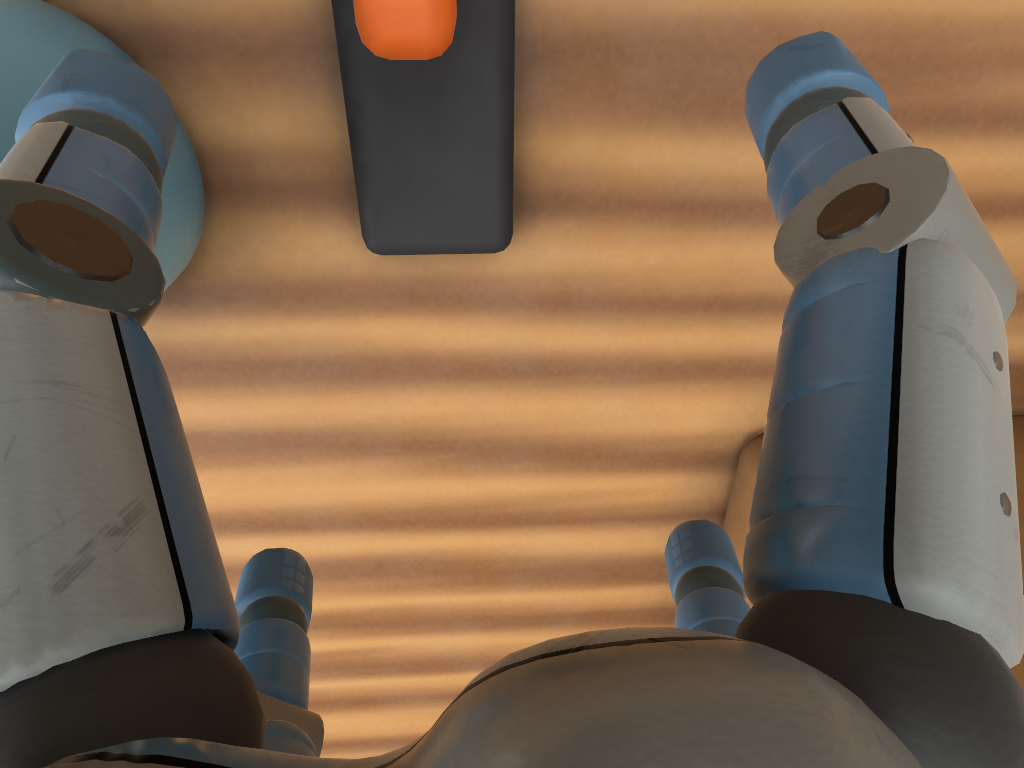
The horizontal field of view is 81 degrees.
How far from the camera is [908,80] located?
243mm

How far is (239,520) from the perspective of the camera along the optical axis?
0.346 metres

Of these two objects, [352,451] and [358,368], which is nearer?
[358,368]

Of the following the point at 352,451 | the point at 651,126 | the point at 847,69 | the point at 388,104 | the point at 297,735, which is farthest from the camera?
the point at 352,451

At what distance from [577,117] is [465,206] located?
58mm

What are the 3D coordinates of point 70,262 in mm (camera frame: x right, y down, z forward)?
(-49, -13, 67)

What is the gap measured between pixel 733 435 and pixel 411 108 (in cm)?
23.8

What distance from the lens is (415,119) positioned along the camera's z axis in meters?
0.217

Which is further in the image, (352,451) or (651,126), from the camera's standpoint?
(352,451)

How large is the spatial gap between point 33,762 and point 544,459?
0.989 feet

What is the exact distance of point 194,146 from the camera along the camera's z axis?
0.777ft

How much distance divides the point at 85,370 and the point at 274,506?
0.306 meters

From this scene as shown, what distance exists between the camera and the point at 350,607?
0.394 metres

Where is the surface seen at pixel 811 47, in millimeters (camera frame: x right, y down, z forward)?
(54, -61, 109)

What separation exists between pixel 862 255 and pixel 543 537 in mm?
323

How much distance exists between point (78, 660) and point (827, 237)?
8.7cm

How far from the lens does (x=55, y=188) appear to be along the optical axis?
0.074 meters

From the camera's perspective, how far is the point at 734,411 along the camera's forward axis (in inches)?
12.93

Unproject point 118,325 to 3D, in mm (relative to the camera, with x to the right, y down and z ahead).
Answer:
(-43, -6, 66)

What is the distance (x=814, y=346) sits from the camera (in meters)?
0.065

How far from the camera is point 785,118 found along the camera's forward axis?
101 millimetres

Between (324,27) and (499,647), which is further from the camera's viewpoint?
(499,647)

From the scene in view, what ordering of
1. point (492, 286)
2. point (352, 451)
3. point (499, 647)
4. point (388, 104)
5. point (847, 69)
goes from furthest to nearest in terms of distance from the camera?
point (499, 647), point (352, 451), point (492, 286), point (388, 104), point (847, 69)
